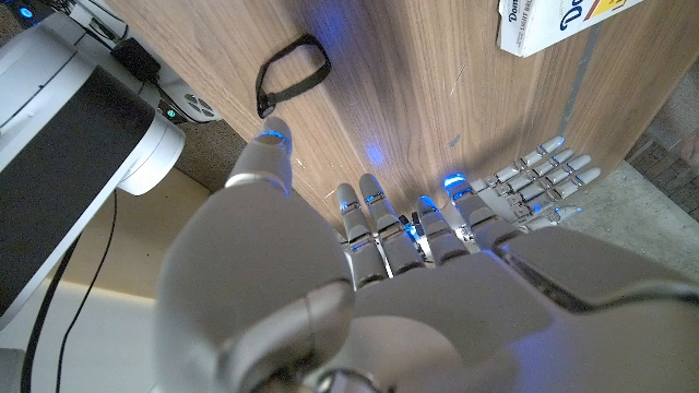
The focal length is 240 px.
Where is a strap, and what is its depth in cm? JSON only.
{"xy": [268, 98], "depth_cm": 26.3}
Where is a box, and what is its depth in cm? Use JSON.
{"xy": [540, 22], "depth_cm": 25.1}
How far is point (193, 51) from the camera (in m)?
0.221
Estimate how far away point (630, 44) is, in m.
0.375
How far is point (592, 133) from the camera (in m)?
0.527
